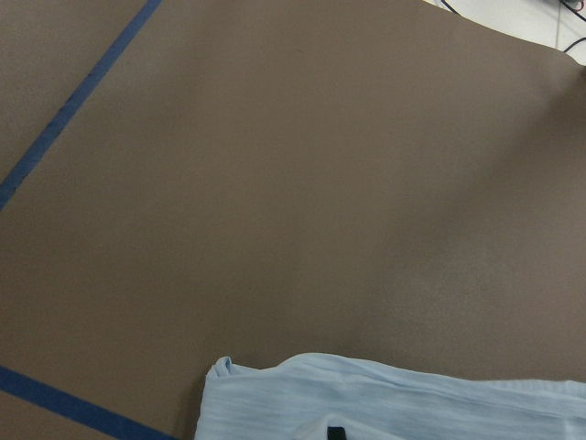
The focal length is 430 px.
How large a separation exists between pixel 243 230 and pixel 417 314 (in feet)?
0.397

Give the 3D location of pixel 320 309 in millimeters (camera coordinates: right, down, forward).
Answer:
(16, 52, 257)

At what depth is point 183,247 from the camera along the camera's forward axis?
0.258m

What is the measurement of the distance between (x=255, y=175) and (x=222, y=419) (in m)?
0.150

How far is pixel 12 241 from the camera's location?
24.2 centimetres

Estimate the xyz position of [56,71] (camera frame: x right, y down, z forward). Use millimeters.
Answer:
(-163, -104, 293)

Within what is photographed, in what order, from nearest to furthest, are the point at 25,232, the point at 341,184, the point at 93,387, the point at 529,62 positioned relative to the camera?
1. the point at 93,387
2. the point at 25,232
3. the point at 341,184
4. the point at 529,62

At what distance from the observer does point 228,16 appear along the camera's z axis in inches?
13.37

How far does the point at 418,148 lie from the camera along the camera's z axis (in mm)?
320

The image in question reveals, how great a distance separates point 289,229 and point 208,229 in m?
0.052

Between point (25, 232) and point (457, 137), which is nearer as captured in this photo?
point (25, 232)

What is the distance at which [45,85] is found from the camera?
0.939ft

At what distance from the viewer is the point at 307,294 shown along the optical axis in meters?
0.259

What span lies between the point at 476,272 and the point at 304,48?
0.703ft

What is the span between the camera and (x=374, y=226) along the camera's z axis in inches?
11.29

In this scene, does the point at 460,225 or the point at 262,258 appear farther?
the point at 460,225

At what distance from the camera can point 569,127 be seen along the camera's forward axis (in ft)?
1.168

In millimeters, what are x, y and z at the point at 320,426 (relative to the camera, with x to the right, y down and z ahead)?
(14, 106, 221)

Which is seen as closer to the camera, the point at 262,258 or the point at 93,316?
the point at 93,316

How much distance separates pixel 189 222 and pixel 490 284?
0.201m

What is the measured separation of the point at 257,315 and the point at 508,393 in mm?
155

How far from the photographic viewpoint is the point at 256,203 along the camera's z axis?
279 mm

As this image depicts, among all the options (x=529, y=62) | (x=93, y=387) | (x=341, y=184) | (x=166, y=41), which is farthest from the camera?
(x=529, y=62)
